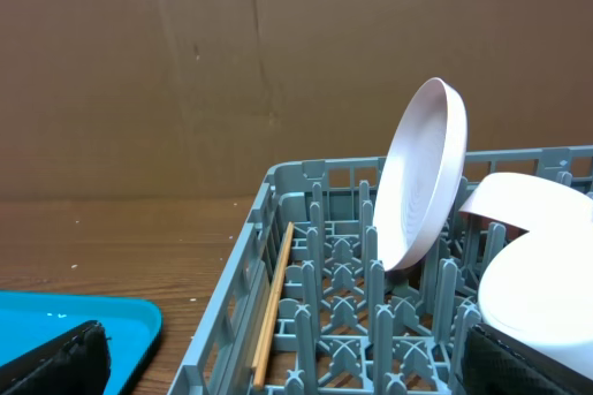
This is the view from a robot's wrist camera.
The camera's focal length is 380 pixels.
The distance between the lens and the dish rack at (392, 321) is 23.6 centimetres.
The left-right offset of the thin wooden stick at (279, 276) with respect to the end effector is 0.7 centimetres left.
In the photo, the white bowl at (424, 162) is found to the right of the gripper.
Counting only the direction the gripper points, the white bowl at (424, 162) is ahead of the jaw tips by 29.3 centimetres.
To be level with the thin wooden stick at (279, 276), the gripper must still advance 24.8 centimetres.
Compared with the jaws, the dish rack is off to the right.
